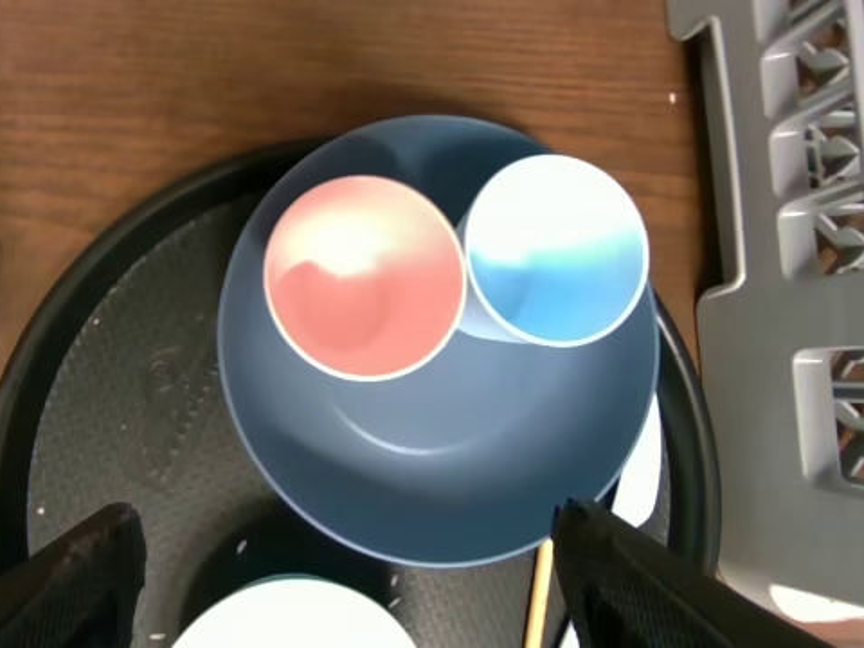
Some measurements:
If the right half of the photo were blacked out, could you still see the part of the round tray near (108,431)?
A) no B) yes
-> B) yes
Suppose the photo fades out column by column, beginning on the right. Is the round tray near (108,431) gone before the middle of the picture?
A) no B) yes
-> A) no
